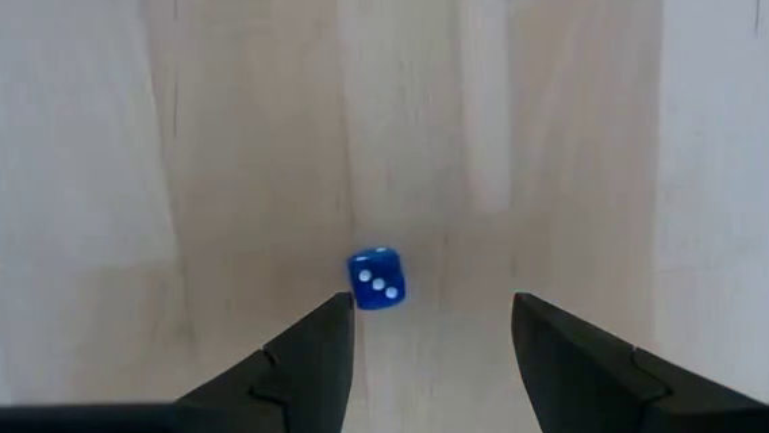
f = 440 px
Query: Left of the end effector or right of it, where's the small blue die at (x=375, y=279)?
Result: Left
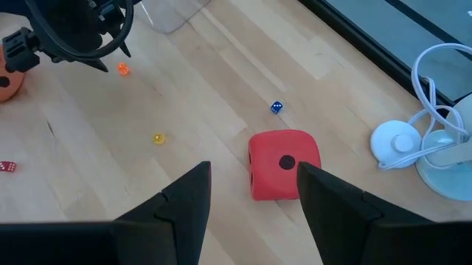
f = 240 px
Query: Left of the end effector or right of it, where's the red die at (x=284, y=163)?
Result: Right
